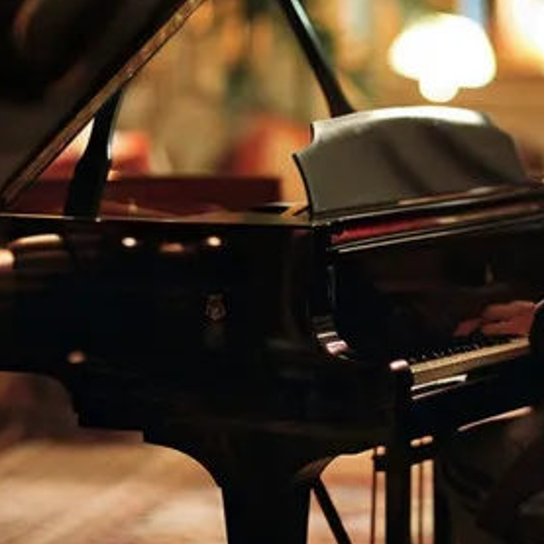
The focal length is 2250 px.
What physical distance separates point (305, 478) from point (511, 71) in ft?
25.5

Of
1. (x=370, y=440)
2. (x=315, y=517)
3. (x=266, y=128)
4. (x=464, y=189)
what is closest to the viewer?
(x=370, y=440)

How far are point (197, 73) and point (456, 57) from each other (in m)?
1.21

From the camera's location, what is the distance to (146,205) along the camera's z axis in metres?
5.06

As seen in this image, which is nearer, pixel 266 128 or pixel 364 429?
pixel 364 429

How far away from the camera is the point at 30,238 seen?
366 cm

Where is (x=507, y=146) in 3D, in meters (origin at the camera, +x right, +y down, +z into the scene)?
(0.45, -0.24, 4.30)

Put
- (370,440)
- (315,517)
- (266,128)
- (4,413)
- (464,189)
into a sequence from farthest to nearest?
(266,128) > (4,413) > (315,517) > (464,189) > (370,440)

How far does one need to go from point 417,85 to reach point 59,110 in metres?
7.53

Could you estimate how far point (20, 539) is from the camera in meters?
5.53

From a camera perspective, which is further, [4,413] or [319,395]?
[4,413]

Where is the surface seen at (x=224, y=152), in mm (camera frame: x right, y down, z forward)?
(-203, -516, 9710)

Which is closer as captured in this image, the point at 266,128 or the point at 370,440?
the point at 370,440

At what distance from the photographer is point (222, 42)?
412 inches

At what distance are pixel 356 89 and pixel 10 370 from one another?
655 centimetres

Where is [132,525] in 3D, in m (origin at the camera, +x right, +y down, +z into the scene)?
(-0.35, 0.63, 5.71)

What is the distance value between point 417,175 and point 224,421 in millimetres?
739

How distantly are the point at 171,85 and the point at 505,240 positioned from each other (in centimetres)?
628

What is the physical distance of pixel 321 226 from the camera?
3467mm

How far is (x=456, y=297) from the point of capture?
3798 millimetres

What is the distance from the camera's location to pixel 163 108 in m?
10.1

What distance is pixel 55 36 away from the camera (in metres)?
3.92

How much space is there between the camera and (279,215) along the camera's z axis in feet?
12.5
